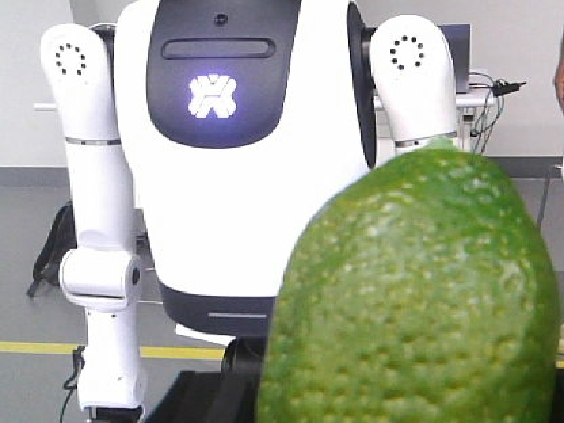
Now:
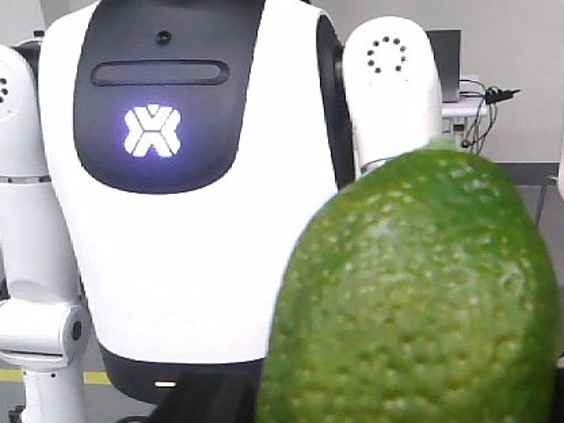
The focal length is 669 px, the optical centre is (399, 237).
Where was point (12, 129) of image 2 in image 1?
[88, 99]
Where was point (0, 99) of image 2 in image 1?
[79, 72]
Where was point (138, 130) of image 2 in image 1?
[201, 95]
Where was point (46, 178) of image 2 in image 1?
[116, 141]
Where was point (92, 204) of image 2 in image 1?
[159, 158]
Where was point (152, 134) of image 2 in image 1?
[212, 98]
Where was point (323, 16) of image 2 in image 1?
[352, 3]
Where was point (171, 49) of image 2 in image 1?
[227, 29]
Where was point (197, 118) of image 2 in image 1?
[249, 85]
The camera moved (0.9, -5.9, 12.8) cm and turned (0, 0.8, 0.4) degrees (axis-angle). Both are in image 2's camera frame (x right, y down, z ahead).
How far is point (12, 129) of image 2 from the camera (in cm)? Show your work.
Match in image 1: (88, 99)
Lens distortion: small
Corrected for the turn = (88, 99) rotated by (0, -0.8, -0.4) degrees = (76, 100)
Disparity in x = 76 − 12 = 64 px
Pixels from centre = 76 − 399 = -323 px
Depth = (focal length × move right − pixels from centre × move ahead) / disparity = (669 × 0.9 − (-323) × 12.8) / 64 = (602.1 − (-4134.4)) / 64 = 4736.5 / 64 = 74.0 cm
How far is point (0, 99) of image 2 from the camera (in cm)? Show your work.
Match in image 1: (79, 72)
Lens distortion: small
Corrected for the turn = (79, 72) rotated by (0, -0.8, -0.4) degrees = (66, 73)
Disparity in x = 66 − 0 = 66 px
Pixels from centre = 66 − 399 = -333 px
Depth = (focal length × move right − pixels from centre × move ahead) / disparity = (669 × 0.9 − (-333) × 12.8) / 66 = (602.1 − (-4262.4)) / 66 = 4864.5 / 66 = 73.7 cm
